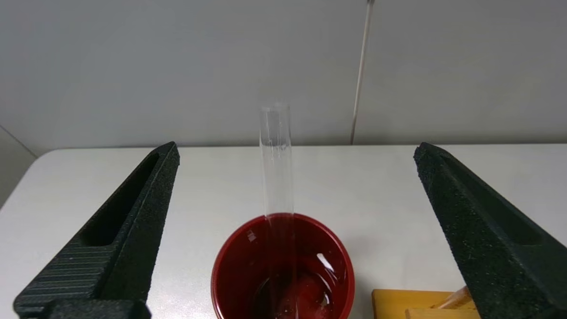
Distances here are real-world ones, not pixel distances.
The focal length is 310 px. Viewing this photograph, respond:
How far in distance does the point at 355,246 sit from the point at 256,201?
105 mm

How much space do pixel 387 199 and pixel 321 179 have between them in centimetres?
6.7

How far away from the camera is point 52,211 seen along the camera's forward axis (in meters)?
0.331

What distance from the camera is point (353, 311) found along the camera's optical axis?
0.802 ft

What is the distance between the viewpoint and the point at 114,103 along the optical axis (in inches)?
12.90

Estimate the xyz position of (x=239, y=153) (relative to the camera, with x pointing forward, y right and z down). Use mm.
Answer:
(356, -51, -7)

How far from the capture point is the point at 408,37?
253 mm

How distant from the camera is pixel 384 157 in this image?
0.335 metres

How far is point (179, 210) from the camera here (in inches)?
12.48

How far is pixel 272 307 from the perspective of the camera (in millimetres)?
243

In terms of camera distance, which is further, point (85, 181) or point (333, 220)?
point (85, 181)

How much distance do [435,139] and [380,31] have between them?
0.504 ft

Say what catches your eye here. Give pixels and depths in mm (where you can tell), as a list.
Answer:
- clear tube (276, 159)
- dark red cup (235, 272): 202 mm

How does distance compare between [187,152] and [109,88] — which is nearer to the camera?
[109,88]

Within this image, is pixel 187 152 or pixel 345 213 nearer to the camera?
pixel 345 213

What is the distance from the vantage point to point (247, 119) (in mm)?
337

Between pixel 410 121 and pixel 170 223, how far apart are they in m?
0.268

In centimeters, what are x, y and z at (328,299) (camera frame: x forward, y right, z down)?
(23.7, 3.4, 10.7)
